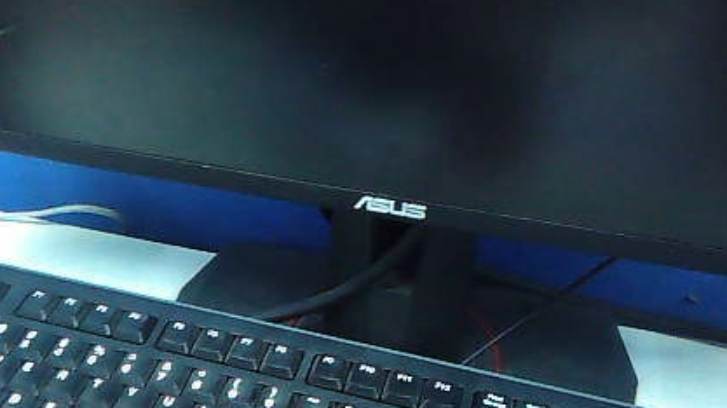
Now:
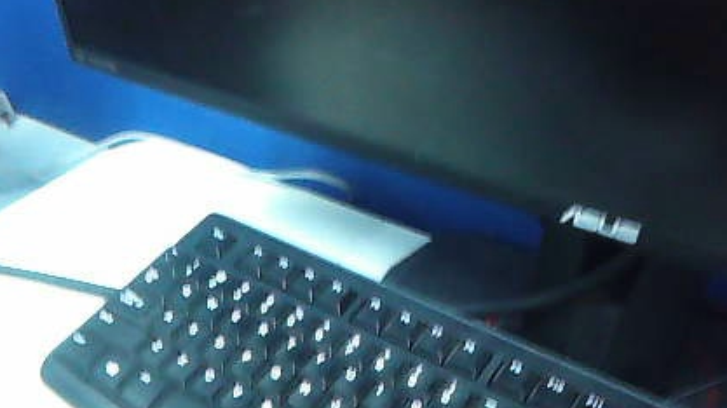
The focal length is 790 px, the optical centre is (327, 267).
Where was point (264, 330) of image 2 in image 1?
[63, 374]
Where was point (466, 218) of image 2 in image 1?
[246, 229]
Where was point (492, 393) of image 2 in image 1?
[312, 387]
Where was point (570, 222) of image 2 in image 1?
[364, 207]
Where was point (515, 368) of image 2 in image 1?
[328, 360]
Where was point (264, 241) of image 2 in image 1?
[41, 281]
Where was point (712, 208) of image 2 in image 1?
[483, 177]
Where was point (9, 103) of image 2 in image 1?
out of view
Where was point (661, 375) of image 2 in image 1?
[453, 341]
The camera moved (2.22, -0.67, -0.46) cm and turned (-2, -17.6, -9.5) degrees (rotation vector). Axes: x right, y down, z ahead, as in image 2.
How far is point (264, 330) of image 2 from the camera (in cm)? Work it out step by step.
Match in image 1: (63, 374)
Lens distortion: small
Without the rotation = (63, 374) rotated by (2, 17.6, 9.5) degrees = (304, 318)
Shift in x = 304 − 264 = 40 px
Pixels from centre = 304 − 327 = -23 px
Depth = (focal length × move right − pixels from centre × move ahead) / shift = (790 × 2.22 − (-23) × (-0.46)) / 40 = (1753.8 − 10.58) / 40 = 1743.22 / 40 = 43.6 cm
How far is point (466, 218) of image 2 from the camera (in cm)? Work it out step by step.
Match in image 1: (246, 229)
Lens distortion: small
Without the rotation = (246, 229) rotated by (2, 17.6, 9.5) degrees = (500, 208)
Shift in x = 500 − 466 = 34 px
Pixels from centre = 500 − 327 = 173 px
Depth = (focal length × move right − pixels from centre × move ahead) / shift = (790 × 2.22 − 173 × (-0.46)) / 34 = (1753.8 − (-79.58)) / 34 = 1833.38 / 34 = 53.9 cm
